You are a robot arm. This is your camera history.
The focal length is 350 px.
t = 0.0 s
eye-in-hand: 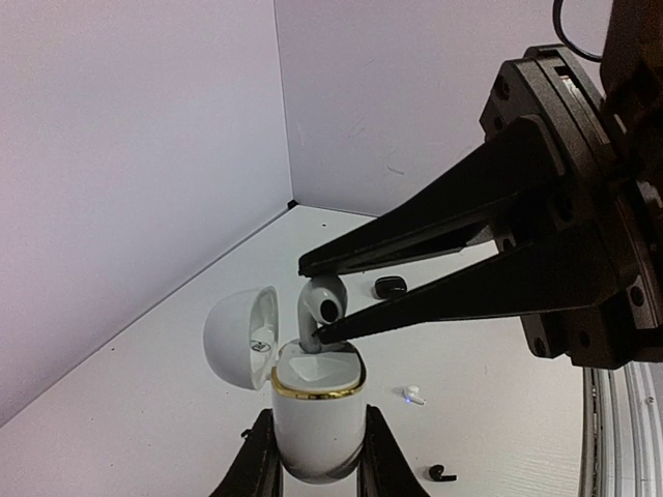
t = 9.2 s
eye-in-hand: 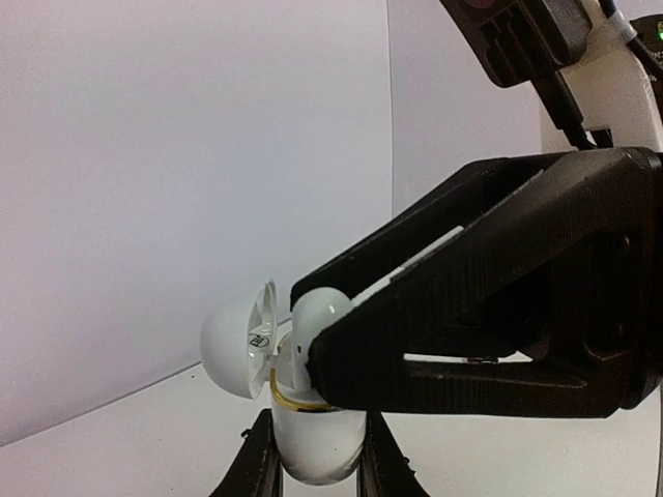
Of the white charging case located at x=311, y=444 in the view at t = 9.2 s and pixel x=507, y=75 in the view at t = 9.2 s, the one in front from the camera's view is the white charging case located at x=311, y=444 in the view at t = 9.2 s.
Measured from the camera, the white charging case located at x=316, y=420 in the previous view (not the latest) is 6.7 cm away.
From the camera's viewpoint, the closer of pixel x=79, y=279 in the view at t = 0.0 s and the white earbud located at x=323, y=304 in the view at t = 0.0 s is the white earbud located at x=323, y=304 in the view at t = 0.0 s.
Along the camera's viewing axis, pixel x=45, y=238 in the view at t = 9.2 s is 37.4 cm out.
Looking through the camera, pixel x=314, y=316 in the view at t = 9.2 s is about 7.6 cm away.
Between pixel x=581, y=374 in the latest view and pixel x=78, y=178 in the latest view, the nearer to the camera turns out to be pixel x=581, y=374 in the latest view.
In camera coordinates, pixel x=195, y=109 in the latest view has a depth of 49.6 cm.
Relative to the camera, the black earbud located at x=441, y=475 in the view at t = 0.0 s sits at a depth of 30.3 cm.
